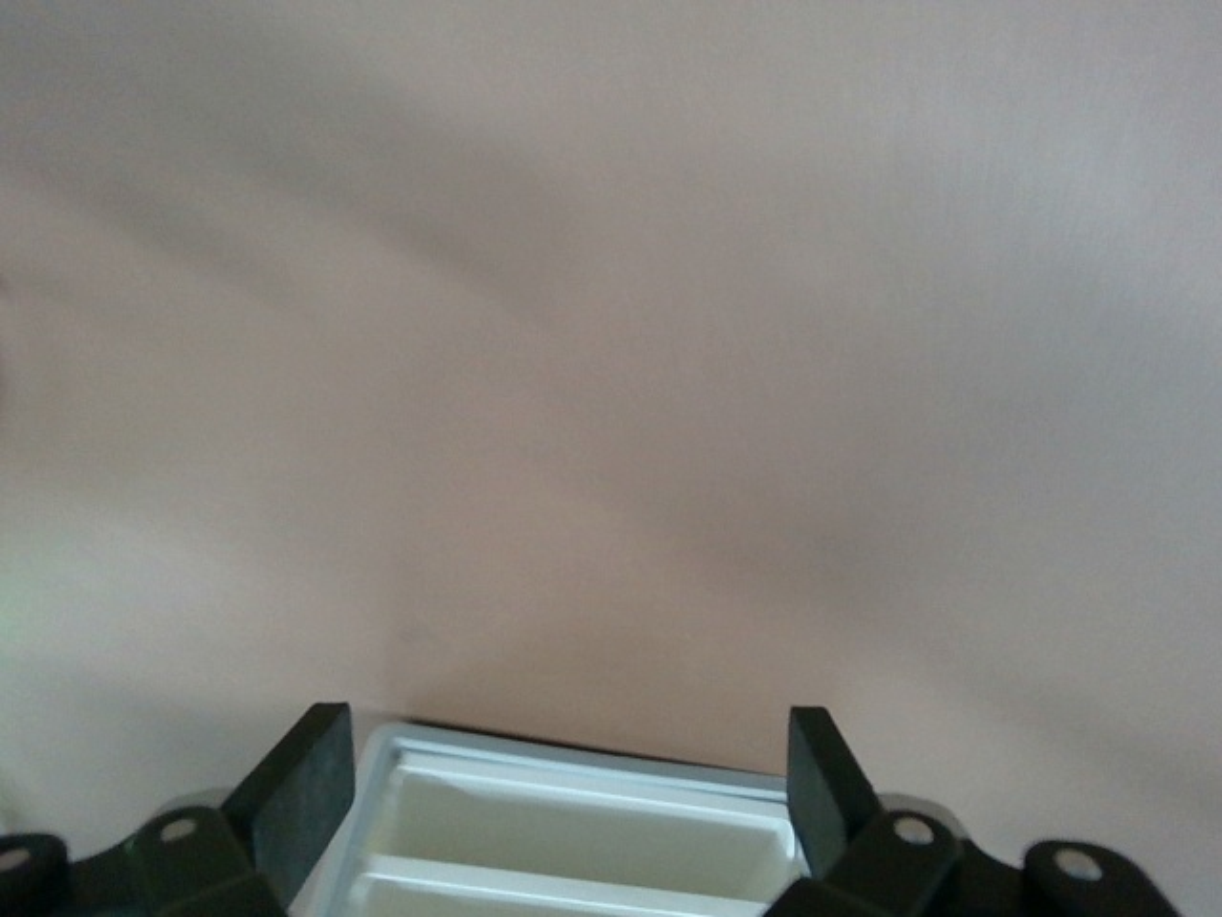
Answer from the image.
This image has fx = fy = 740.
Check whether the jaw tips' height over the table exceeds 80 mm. Yes
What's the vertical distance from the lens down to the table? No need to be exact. Approximately 296 mm
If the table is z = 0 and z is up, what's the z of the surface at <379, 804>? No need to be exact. Approximately 58 mm
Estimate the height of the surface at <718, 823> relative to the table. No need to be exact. Approximately 21 mm
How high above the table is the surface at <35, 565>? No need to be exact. Approximately 0 mm
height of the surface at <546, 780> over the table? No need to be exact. Approximately 22 mm
